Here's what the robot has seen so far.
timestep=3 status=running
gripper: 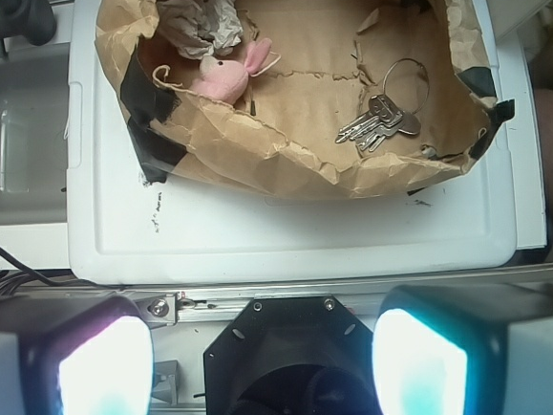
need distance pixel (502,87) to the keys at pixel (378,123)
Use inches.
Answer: 5.9
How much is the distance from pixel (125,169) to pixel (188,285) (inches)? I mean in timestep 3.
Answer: 4.6
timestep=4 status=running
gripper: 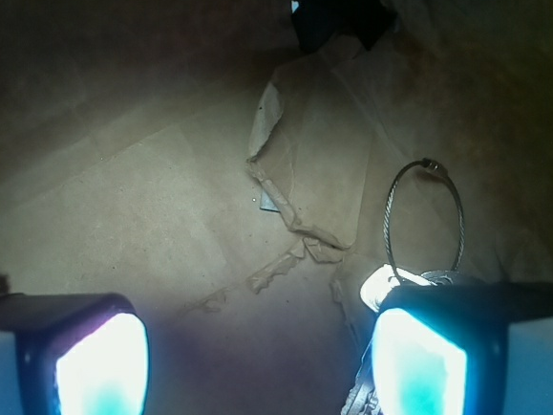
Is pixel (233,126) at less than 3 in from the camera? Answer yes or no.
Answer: no
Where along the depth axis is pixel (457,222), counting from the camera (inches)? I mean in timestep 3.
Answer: 12.2
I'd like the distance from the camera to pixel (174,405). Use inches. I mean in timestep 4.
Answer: 3.9
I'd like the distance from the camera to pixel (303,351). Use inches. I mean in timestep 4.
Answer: 4.4
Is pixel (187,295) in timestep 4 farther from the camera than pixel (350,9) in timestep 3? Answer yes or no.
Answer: no
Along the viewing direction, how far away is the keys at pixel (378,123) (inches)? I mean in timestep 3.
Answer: 11.4
